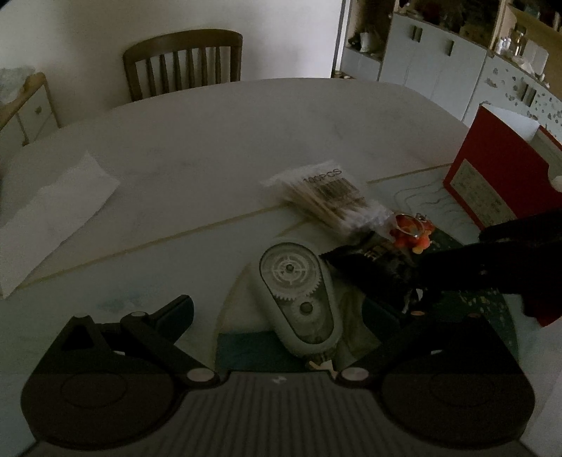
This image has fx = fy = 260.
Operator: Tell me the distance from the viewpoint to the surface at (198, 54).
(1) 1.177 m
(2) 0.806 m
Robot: 2
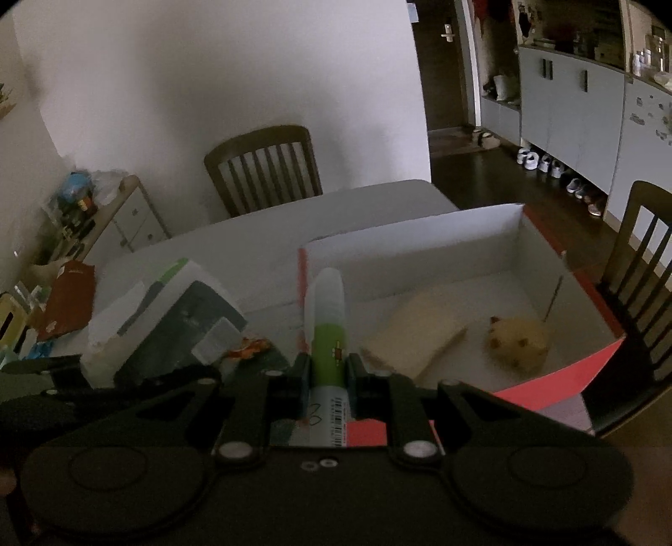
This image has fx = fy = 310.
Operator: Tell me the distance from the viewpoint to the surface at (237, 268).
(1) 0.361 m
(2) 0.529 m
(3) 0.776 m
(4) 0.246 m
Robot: 2
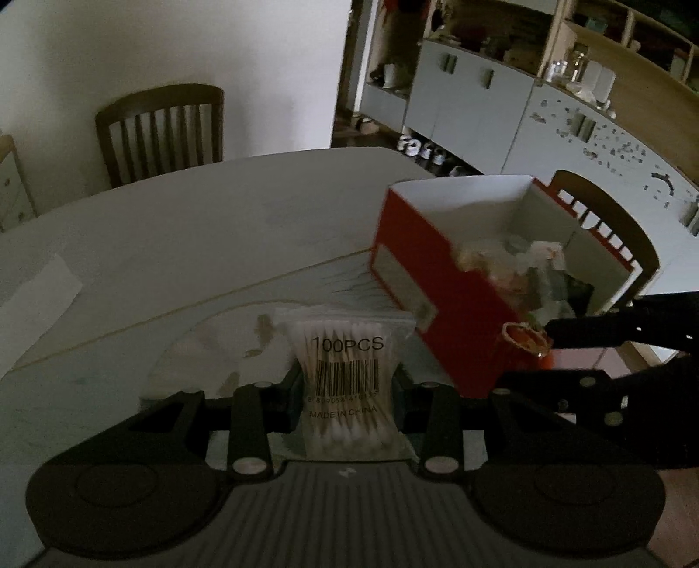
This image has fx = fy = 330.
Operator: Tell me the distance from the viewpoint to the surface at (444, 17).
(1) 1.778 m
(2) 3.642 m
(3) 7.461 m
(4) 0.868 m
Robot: 1
